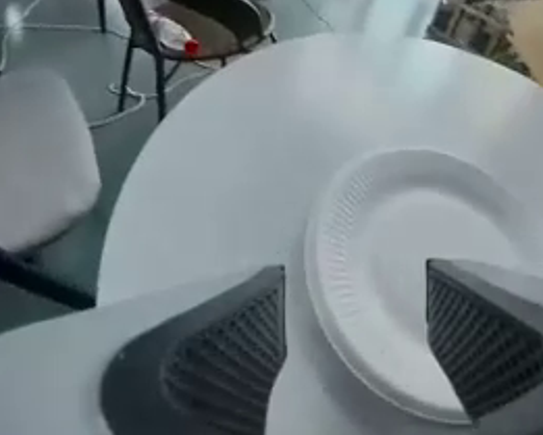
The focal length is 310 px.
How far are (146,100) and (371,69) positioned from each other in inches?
44.10

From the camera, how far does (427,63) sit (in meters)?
0.267

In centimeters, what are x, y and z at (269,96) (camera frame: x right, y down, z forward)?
(-0.4, -8.3, 21.1)

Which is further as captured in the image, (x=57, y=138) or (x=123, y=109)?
(x=123, y=109)

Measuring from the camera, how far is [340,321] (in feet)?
0.436

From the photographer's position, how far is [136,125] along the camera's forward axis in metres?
1.094

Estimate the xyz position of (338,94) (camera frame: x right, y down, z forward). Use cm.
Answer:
(4.9, -9.2, 22.2)

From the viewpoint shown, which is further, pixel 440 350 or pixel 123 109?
pixel 123 109

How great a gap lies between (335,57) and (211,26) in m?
0.607

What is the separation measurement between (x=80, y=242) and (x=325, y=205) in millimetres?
924

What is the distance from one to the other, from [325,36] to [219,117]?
0.158m

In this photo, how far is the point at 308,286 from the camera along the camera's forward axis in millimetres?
143

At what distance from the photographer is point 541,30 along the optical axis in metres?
0.071

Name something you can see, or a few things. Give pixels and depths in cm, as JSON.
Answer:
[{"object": "plate", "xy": [400, 236], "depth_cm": 16.1}]

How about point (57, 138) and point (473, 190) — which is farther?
point (57, 138)

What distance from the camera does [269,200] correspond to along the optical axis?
16.9 centimetres

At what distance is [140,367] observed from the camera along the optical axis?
0.197ft

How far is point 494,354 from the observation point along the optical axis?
0.066m
